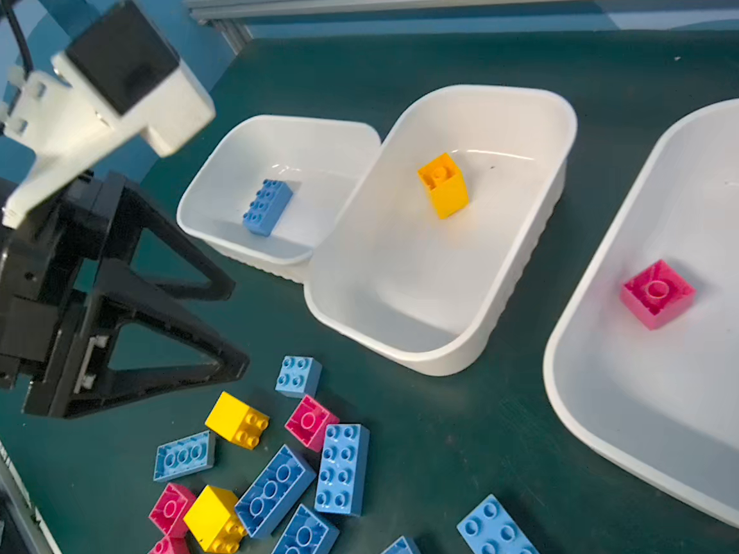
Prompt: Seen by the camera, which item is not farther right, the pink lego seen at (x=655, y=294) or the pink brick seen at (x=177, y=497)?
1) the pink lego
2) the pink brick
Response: 2

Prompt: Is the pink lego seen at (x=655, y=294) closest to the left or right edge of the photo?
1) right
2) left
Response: 1

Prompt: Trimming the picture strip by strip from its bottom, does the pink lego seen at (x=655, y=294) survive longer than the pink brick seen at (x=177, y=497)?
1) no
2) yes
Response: 2

